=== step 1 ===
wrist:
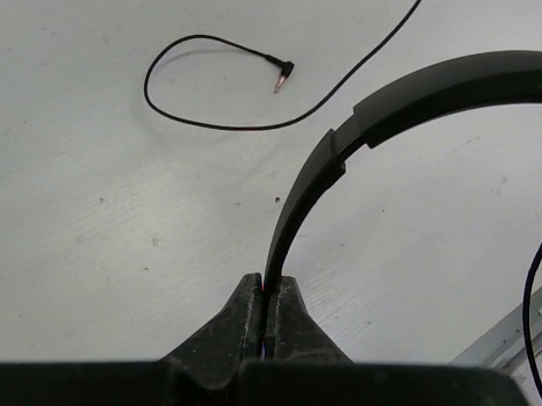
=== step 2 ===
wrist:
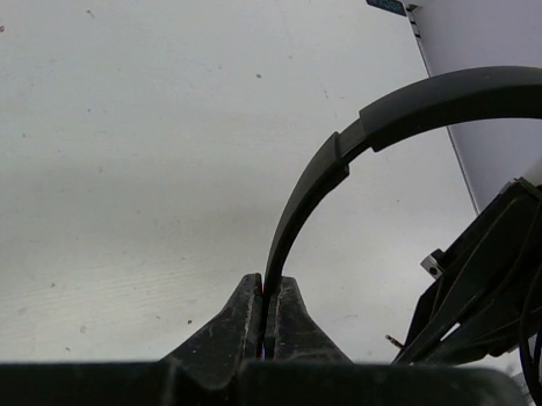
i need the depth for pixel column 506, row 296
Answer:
Around 23.4 cm.
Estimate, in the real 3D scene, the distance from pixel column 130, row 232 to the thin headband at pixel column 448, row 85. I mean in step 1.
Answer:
Straight line: 25.9 cm.
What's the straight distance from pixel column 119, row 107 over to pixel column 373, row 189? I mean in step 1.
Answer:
Estimated: 20.8 cm.
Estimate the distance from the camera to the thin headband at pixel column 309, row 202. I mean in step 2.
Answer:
That's 11.3 cm.
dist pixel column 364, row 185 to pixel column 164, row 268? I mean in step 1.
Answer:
Roughly 17.7 cm in a straight line.
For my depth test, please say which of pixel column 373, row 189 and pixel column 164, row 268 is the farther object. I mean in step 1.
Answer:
The farther one is pixel column 373, row 189.
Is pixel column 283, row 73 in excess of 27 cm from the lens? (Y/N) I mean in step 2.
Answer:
Y
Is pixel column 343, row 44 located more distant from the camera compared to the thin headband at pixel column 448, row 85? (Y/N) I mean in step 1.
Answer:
Y
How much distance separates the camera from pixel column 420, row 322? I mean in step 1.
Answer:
Its depth is about 37.0 cm.
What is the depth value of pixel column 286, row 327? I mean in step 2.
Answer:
Roughly 9.7 cm from the viewpoint.
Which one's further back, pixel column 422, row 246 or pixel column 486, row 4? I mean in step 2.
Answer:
That would be pixel column 486, row 4.
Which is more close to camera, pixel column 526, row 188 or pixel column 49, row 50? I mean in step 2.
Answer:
Going with pixel column 526, row 188.
